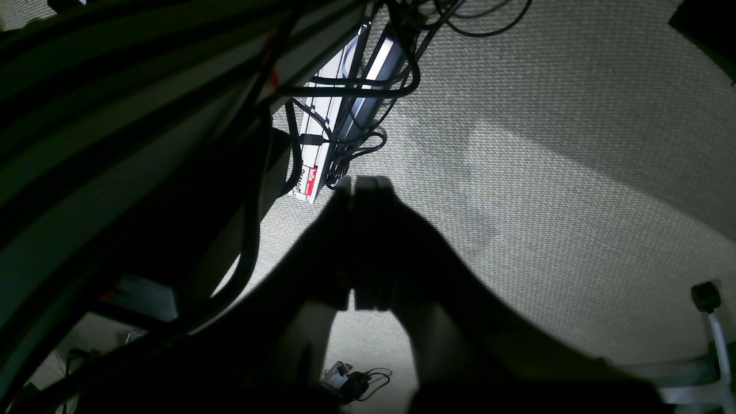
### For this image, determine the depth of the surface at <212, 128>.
0.150 m

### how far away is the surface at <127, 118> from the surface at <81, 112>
0.013 m

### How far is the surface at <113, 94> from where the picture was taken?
0.106 m

